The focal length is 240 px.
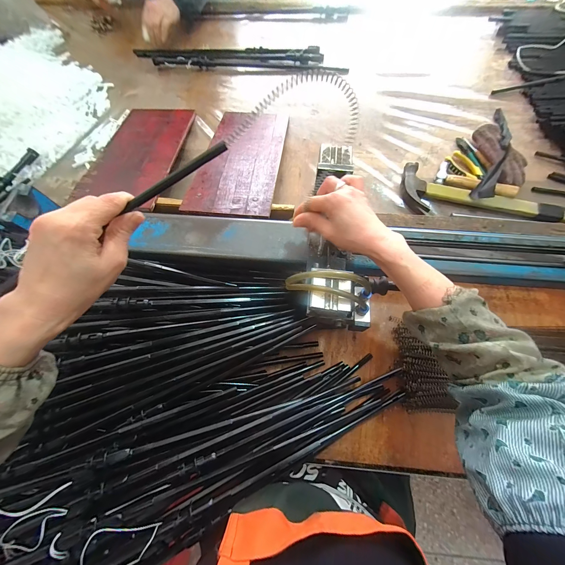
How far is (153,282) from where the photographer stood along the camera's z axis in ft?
1.35

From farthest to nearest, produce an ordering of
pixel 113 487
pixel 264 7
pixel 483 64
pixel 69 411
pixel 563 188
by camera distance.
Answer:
1. pixel 264 7
2. pixel 483 64
3. pixel 563 188
4. pixel 69 411
5. pixel 113 487

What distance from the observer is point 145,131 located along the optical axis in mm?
611

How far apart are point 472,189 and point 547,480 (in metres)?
0.55

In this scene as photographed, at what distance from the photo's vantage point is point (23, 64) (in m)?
0.70

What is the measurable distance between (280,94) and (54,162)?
0.61 meters

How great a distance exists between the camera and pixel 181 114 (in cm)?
65.2

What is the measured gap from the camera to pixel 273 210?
459 mm

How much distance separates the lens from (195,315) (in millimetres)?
399

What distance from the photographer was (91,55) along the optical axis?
2.476 ft

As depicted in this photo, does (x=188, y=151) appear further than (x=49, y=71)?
No

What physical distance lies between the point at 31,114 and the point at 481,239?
106.8 cm

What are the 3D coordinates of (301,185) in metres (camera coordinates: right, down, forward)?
(0.044, -0.228, 0.574)

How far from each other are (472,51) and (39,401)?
1.22 metres

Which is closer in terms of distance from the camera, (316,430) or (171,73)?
(316,430)

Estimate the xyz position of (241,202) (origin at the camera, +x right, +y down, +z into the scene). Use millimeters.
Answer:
(-77, -152, 463)

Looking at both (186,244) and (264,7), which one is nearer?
(186,244)

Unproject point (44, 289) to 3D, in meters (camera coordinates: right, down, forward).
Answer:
(-0.195, 0.006, 0.200)

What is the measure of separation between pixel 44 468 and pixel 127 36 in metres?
1.15

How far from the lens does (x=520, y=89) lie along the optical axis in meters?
0.64

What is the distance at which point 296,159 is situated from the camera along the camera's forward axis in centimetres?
59.5

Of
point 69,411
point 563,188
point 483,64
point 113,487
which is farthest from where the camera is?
point 483,64

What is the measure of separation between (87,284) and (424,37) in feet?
3.66
